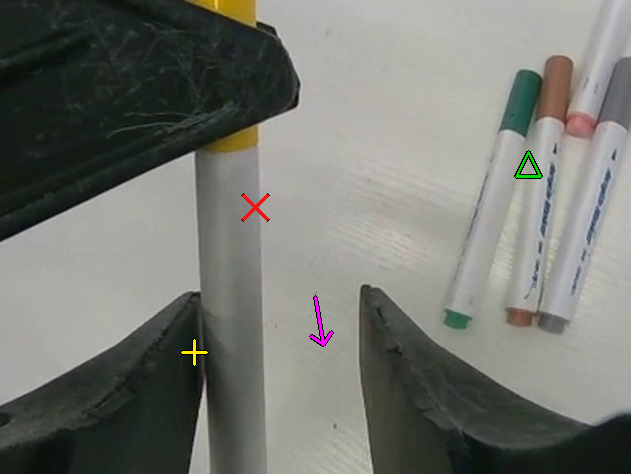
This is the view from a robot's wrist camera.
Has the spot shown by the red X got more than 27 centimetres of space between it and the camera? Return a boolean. False
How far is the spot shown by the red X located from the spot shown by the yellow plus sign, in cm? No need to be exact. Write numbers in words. Three centimetres.
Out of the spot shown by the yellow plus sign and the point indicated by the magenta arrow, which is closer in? The spot shown by the yellow plus sign.
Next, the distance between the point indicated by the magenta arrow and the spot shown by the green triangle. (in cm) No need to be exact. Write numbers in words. Thirteen centimetres.
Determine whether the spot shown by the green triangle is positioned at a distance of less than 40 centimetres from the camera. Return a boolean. True
